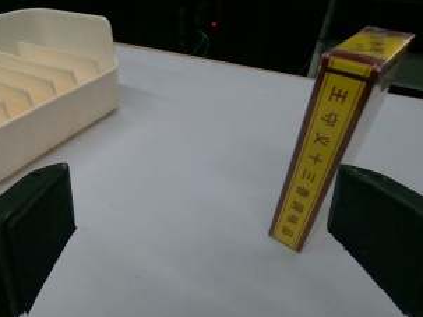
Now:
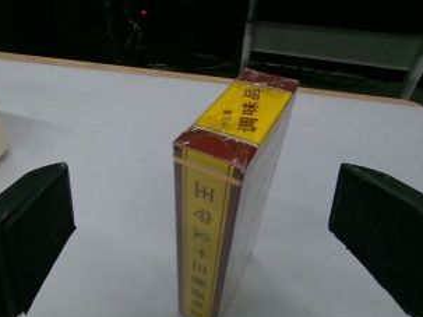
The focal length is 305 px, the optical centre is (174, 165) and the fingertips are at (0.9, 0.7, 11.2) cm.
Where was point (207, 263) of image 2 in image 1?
[318, 169]
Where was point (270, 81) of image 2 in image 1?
[389, 32]
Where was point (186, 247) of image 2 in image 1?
[302, 155]
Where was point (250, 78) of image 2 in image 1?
[372, 31]
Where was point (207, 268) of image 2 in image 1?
[316, 175]
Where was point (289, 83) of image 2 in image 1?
[406, 34]
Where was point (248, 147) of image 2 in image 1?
[381, 60]
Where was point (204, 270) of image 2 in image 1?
[313, 177]
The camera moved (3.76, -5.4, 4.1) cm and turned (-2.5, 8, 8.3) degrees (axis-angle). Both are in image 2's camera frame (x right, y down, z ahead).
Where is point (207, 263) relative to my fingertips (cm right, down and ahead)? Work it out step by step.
Match in image 1: (318, 169)
Lens distortion: small
Without the rotation = (318, 169) rotated by (2.5, -8, -8.3) degrees = (267, 139)
Shift in y = 139 − 263 = -124 px
Pixels from centre = 139 − 165 = -26 px
Depth = (focal length × move down − pixels from centre × move ahead) ÷ shift = (305 × (-5.4) − (-26) × 4.1) ÷ (-124) = (-1647 − (-106.6)) ÷ (-124) = -1540.4 ÷ (-124) = 12.4 cm
Right of the camera = (x − centre x) × depth ÷ focal length = (207 − 174) × 12.4 ÷ 305 = 1.3 cm
Down from the camera = (y − centre y) × depth ÷ focal length = (263 − 165) × 12.4 ÷ 305 = 4.0 cm
Offset = (right, down, depth) − fingertips = (1.3, 4.0, 12.4) − (0.9, 0.7, 11.2) = (0.4, 3.3, 1.2) cm
Is that point where the fingertips would close? no
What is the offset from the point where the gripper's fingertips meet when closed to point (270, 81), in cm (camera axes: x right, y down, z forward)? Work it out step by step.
Match in image 1: (389, 32)
Lens distortion: small
Without the rotation = (389, 32) rotated by (2.5, -8, -8.3) degrees = (314, 2)
Shift in y = 2 − 81 = -79 px
Pixels from centre = 2 − 165 = -163 px
Depth = (focal length × move down − pixels from centre × move ahead) ÷ shift = (305 × (-5.4) − (-163) × 4.1) ÷ (-79) = (-1647 − (-668.3)) ÷ (-79) = -978.7 ÷ (-79) = 12.4 cm
Right of the camera = (x − centre x) × depth ÷ focal length = (270 − 174) × 12.4 ÷ 305 = 3.9 cm
Down from the camera = (y − centre y) × depth ÷ focal length = (81 − 165) × 12.4 ÷ 305 = -3.4 cm
Offset = (right, down, depth) − fingertips = (3.9, -3.4, 12.4) − (0.9, 0.7, 11.2) = (3.0, -4.1, 1.2) cm
Is that point where the fingertips would close? no
